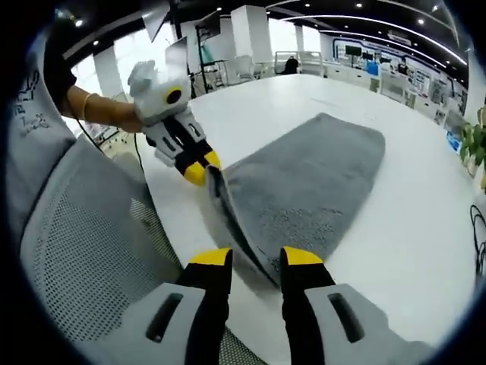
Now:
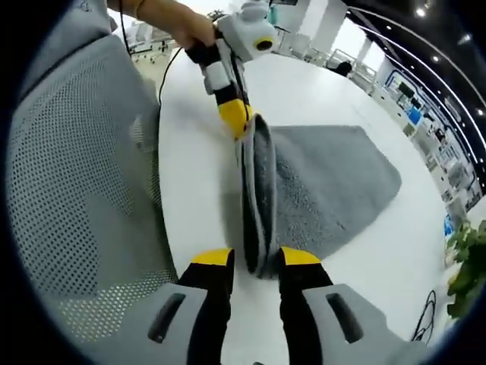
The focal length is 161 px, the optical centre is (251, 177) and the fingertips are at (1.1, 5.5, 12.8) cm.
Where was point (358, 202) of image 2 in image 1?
[347, 181]
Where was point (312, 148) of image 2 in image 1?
[283, 159]
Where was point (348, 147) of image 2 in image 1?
[319, 138]
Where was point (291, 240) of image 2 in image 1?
[295, 246]
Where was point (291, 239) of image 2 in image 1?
[295, 244]
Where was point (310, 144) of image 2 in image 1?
[280, 156]
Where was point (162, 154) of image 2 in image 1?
[165, 222]
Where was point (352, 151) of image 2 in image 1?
[324, 139]
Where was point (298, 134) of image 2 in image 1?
[266, 154]
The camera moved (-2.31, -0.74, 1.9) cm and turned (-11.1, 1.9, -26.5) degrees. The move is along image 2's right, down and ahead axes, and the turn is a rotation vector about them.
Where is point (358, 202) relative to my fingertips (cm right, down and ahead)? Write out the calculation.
Match in image 1: (347, 181)
Lens distortion: too large to triangulate
Estimated depth ≈ 19.2 cm
Right of the camera ≈ 15.4 cm
Down from the camera ≈ 3.6 cm
From the fingertips = (right, down, depth) - fingertips = (15.4, 3.6, 19.2) - (1.1, 5.5, 12.8) = (14.3, -1.9, 6.4) cm
Between the fingers? no
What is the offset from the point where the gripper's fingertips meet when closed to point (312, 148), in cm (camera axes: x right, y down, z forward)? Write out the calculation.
Match in image 1: (283, 159)
Lens distortion: too large to triangulate
Estimated depth ≈ 22.8 cm
Right of the camera ≈ 9.2 cm
Down from the camera ≈ -4.4 cm
From the fingertips = (right, down, depth) - fingertips = (9.2, -4.4, 22.8) - (1.1, 5.5, 12.8) = (8.1, -9.9, 10.0) cm
Between the fingers? no
